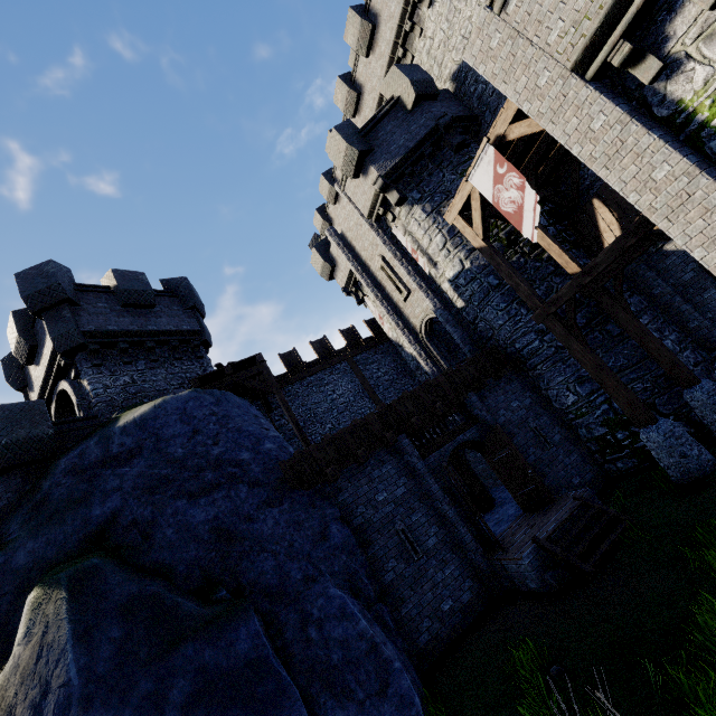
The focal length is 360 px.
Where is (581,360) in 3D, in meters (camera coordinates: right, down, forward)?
(6.17, 0.08, 9.90)

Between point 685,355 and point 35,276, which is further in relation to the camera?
point 35,276

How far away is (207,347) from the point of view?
1738cm

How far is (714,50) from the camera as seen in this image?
5.64 m

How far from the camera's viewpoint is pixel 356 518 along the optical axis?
948cm

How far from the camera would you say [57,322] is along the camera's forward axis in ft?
42.5

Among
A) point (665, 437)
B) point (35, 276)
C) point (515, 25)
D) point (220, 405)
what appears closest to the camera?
point (515, 25)

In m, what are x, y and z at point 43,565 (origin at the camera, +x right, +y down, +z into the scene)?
(-6.46, 4.25, 7.34)

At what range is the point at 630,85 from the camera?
6590 millimetres

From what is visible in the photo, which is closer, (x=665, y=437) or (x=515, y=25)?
(x=515, y=25)

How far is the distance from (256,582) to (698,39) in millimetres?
12320

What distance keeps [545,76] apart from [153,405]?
41.6ft

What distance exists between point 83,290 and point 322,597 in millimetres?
14436

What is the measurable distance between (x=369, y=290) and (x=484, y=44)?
1175 centimetres

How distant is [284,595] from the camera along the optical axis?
23.4ft

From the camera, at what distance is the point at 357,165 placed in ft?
51.6

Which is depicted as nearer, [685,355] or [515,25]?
[515,25]

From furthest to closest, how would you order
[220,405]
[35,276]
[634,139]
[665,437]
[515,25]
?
[35,276], [220,405], [665,437], [515,25], [634,139]

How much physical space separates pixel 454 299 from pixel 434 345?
3.20 metres

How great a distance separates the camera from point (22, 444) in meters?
9.83

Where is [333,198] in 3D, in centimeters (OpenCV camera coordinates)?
(-172, -1138, 2555)

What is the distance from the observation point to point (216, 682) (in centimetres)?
551

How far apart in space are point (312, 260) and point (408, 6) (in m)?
12.5
